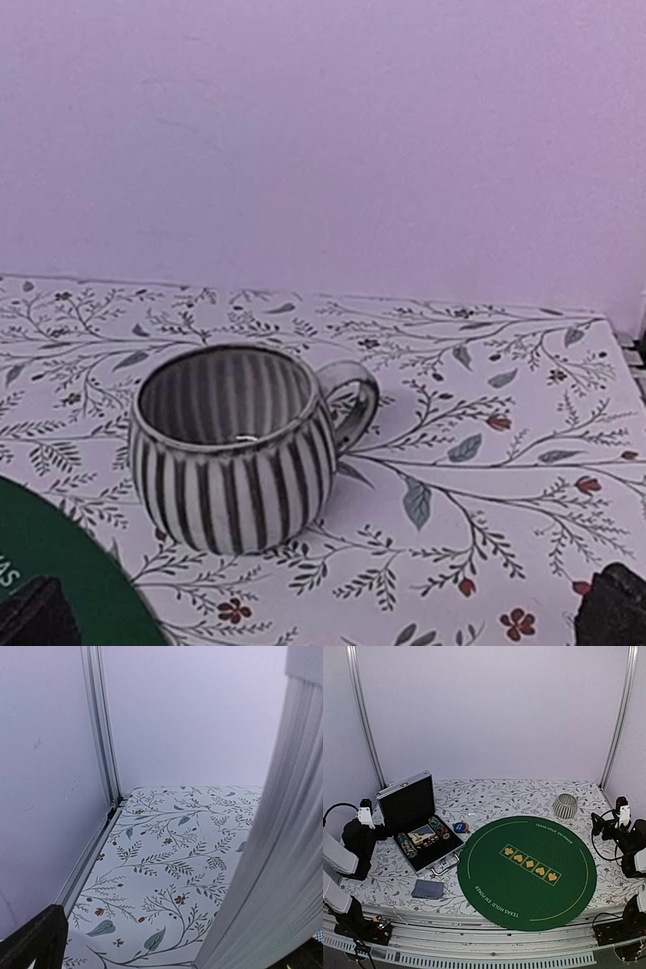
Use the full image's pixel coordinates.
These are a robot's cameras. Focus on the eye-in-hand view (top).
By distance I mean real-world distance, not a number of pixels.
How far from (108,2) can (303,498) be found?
1.414 ft

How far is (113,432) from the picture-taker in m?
0.37

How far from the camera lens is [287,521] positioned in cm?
26.3

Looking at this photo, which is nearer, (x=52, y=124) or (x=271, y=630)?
(x=271, y=630)

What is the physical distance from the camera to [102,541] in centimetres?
28.7

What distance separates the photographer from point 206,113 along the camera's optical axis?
0.48m

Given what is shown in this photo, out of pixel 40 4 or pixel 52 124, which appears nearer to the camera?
pixel 40 4

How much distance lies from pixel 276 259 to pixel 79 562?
323 millimetres

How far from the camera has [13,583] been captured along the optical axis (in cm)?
25.5

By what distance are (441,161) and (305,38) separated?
14.5 cm

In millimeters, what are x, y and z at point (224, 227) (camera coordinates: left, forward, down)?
(86, 526, -83)

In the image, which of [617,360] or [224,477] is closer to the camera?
[224,477]

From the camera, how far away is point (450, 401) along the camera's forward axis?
0.39 meters

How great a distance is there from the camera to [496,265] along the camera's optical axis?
0.50 metres

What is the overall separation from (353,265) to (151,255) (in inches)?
7.47

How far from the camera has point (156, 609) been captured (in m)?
0.25

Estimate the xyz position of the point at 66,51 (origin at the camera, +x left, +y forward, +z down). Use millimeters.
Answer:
(228, 473, -241)

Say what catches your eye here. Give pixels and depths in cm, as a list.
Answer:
- ribbed grey cup [231,448]: 24.2 cm
